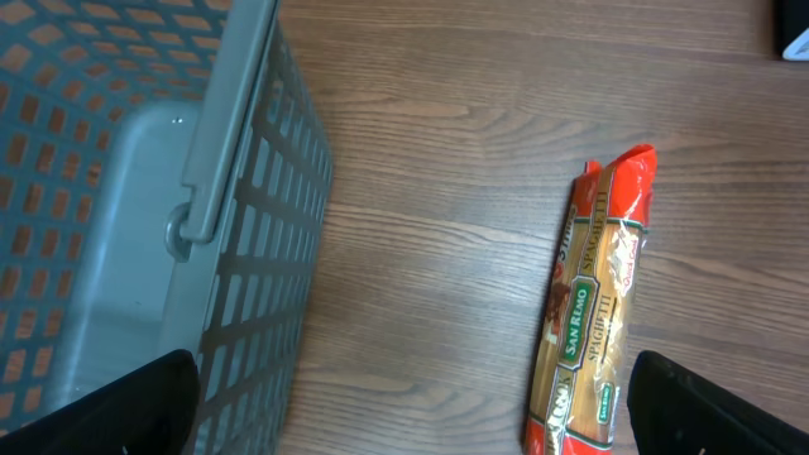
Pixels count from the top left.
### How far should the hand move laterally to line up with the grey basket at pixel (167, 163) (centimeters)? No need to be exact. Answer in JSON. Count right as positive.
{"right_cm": -26}

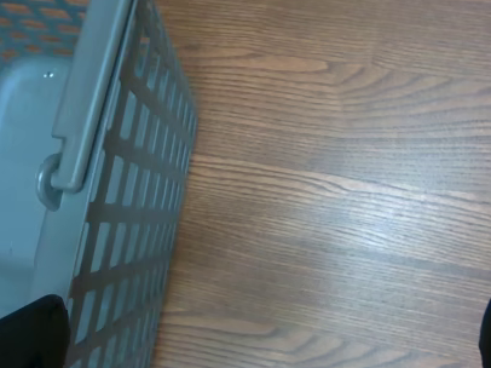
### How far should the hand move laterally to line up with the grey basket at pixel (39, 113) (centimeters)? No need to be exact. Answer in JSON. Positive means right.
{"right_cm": -26}

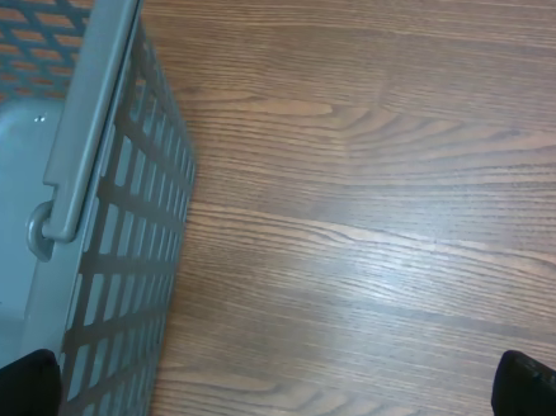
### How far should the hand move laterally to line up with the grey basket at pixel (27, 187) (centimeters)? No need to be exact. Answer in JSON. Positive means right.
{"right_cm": -26}

